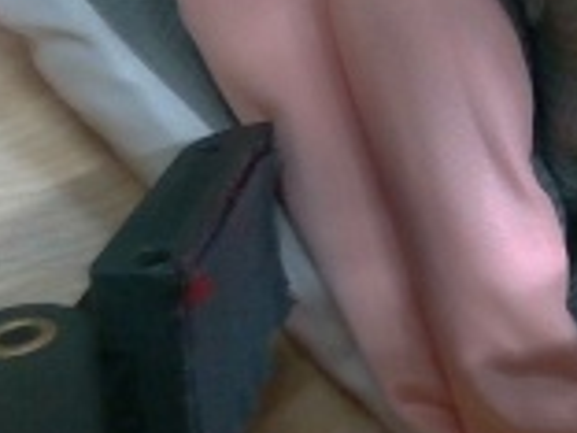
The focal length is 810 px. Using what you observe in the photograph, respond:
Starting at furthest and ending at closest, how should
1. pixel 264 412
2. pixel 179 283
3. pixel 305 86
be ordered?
pixel 264 412 > pixel 305 86 > pixel 179 283

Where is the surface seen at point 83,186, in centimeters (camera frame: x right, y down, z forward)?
(-2.8, -0.4, 11.7)

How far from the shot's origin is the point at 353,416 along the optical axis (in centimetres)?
11.8

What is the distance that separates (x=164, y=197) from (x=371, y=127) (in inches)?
0.92

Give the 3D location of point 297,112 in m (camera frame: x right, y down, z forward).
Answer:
(0.001, -0.012, 0.093)

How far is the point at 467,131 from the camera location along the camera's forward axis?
0.080 m

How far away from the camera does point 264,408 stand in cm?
11.4

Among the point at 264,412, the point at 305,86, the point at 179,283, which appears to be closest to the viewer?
the point at 179,283

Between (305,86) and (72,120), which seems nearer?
(305,86)

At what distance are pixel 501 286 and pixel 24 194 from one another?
0.067 metres

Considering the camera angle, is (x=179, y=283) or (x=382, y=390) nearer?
(x=179, y=283)

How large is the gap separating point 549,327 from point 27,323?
49 millimetres

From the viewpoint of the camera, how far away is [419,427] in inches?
4.03

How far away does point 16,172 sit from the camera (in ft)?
0.378

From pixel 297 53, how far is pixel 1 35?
5.2 cm

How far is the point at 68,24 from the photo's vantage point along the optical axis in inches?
3.78

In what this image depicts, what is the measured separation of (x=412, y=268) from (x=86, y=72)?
4.6cm

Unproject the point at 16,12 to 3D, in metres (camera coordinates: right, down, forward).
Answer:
(-0.032, -0.025, 0.100)

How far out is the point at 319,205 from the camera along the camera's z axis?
94mm

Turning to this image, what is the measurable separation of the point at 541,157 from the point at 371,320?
2.7 centimetres

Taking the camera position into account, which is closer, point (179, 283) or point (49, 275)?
point (179, 283)

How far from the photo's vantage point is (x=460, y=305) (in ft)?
0.273

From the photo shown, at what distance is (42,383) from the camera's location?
0.213ft
